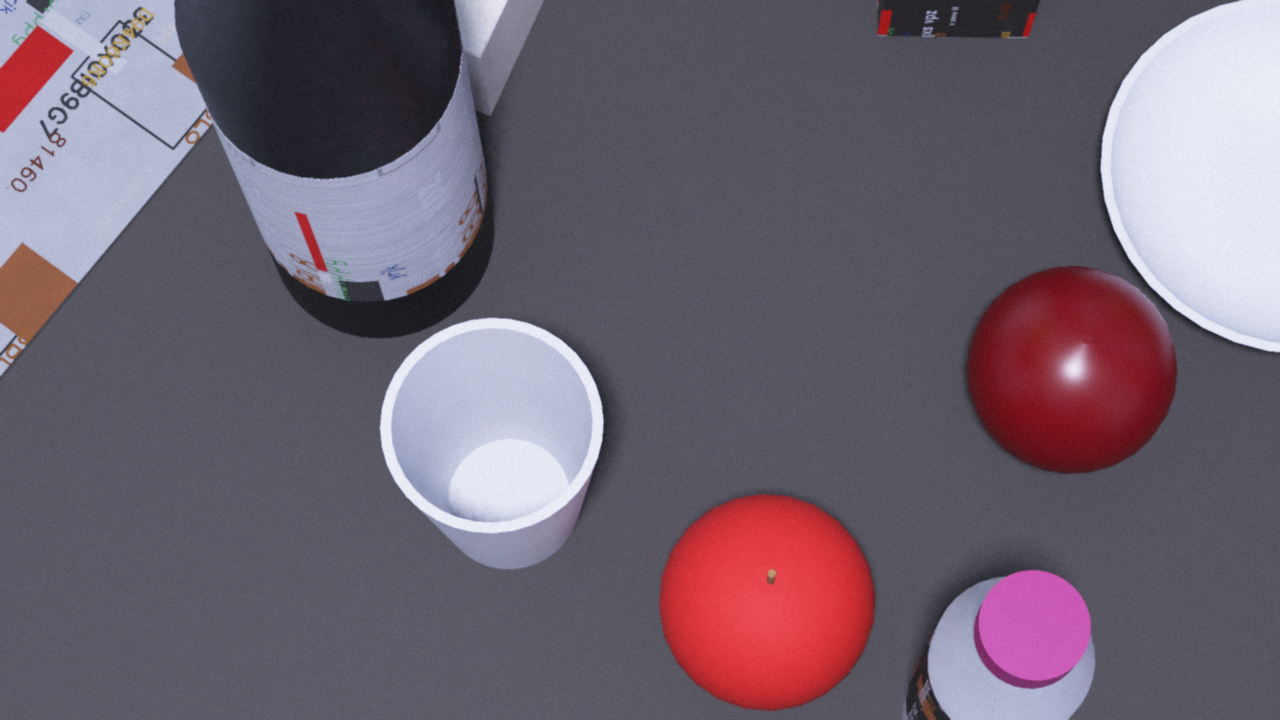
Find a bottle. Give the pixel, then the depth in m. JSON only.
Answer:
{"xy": [1006, 654], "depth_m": 0.707}

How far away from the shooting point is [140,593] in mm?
865

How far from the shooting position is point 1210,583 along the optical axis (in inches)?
33.94

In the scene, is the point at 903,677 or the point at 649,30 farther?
the point at 649,30

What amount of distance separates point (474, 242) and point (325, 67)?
17.3 centimetres

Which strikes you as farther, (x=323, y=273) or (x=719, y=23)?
(x=719, y=23)

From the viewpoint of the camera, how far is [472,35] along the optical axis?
86.5 centimetres

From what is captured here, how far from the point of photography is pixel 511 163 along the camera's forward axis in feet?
2.98

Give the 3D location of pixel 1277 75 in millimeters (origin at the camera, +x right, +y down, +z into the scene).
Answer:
(218, -97, 904)

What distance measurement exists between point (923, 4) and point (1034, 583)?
0.26 m

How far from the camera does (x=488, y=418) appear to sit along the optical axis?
85.5 cm

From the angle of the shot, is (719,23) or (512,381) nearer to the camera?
(512,381)

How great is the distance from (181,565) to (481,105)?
0.19 m

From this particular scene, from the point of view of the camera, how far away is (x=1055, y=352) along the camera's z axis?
0.82 m

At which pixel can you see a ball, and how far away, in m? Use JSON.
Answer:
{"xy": [1071, 370], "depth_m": 0.816}

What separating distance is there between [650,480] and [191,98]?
1049 millimetres

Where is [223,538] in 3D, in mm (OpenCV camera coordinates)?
(-137, 59, 870)

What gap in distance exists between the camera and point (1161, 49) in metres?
0.89

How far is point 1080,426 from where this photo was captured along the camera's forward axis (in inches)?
32.30
